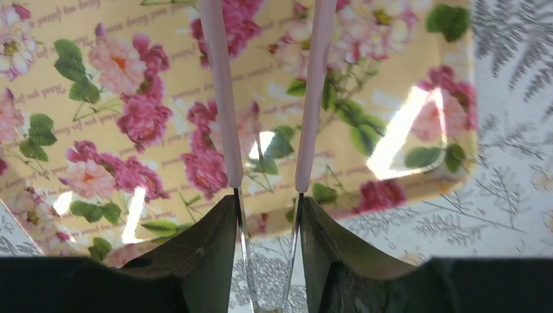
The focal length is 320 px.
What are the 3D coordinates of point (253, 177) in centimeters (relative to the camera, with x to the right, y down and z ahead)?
(-1.5, 1.4, 20.8)

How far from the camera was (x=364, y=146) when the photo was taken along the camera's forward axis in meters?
0.198

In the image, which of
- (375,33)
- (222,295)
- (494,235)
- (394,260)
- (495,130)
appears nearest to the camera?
(394,260)

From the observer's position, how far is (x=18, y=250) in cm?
24.7

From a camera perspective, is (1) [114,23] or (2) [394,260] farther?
(1) [114,23]

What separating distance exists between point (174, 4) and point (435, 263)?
0.573ft

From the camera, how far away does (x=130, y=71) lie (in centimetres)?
18.0

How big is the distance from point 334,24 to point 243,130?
7.7cm

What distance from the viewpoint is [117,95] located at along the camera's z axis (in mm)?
187

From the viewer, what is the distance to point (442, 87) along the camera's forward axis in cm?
18.2

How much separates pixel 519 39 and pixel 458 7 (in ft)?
0.150

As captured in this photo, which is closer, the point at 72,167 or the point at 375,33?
the point at 375,33

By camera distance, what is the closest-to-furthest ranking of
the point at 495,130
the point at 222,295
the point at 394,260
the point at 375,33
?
the point at 394,260
the point at 222,295
the point at 375,33
the point at 495,130

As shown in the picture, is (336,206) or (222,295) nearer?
(222,295)

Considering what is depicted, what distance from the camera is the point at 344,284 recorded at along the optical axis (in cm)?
5.7

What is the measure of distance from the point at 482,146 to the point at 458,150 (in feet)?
0.072

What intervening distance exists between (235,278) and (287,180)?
0.325 ft

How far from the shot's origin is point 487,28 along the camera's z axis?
6.77 inches

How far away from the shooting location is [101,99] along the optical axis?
0.188 m

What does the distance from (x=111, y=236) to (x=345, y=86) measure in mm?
196

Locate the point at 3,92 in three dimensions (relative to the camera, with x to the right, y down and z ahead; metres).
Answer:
(-0.164, -0.038, 0.189)

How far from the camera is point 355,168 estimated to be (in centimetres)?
20.4

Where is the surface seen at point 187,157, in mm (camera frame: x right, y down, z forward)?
(-56, 1, 202)
